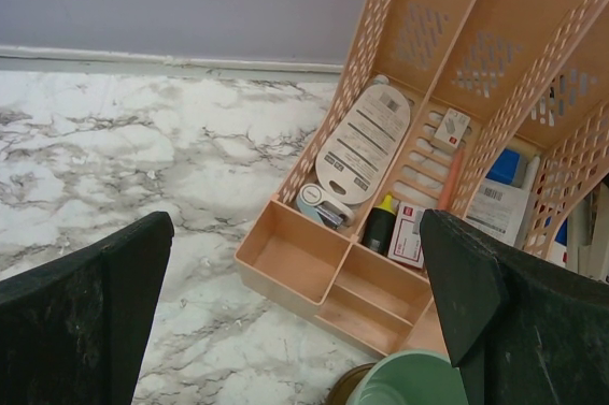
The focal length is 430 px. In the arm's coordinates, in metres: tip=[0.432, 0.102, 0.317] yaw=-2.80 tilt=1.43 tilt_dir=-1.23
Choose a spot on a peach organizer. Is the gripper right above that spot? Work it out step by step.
Peach organizer: pixel (510, 16)
Where the gripper would land: (284, 349)
Gap right in the picture ~ 0.209 m
Gap up in the picture ~ 0.275 m
Picture right, in the arm's axes = (cos(yaw), sin(yaw)) = (cos(-2.80), sin(-2.80)) = (-0.942, -0.335)
Picture up, in the arm's axes = (-sin(yaw), cos(yaw)) = (0.335, -0.942)
Move = gap right * picture right + gap up * picture up = 0.209 * (-0.942, -0.335) + 0.275 * (0.335, -0.942) = (-0.105, -0.329) m
Goal = tip + move = (0.432, 0.102) + (-0.105, -0.329) = (0.327, -0.227) m
Length of the move = sqrt((-0.105)**2 + (-0.329)**2) = 0.345 m
Lined up (within 0.02 m)? 0.345 >= 0.02, so no
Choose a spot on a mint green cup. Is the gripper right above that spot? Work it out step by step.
Mint green cup: pixel (414, 385)
Where the gripper would land: (284, 349)
Gap right in the picture ~ 0.100 m
Gap up in the picture ~ -0.036 m
Picture right, in the arm's axes = (cos(yaw), sin(yaw)) = (cos(-2.80), sin(-2.80)) = (-0.942, -0.335)
Picture up, in the arm's axes = (-sin(yaw), cos(yaw)) = (0.335, -0.942)
Move = gap right * picture right + gap up * picture up = 0.100 * (-0.942, -0.335) + (-0.036) * (0.335, -0.942) = (-0.106, 0.000) m
Goal = tip + move = (0.432, 0.102) + (-0.106, 0.000) = (0.326, 0.102) m
Length of the move = sqrt((-0.106)**2 + 0.000**2) = 0.106 m
Lined up (within 0.02 m)? 0.106 >= 0.02, so no
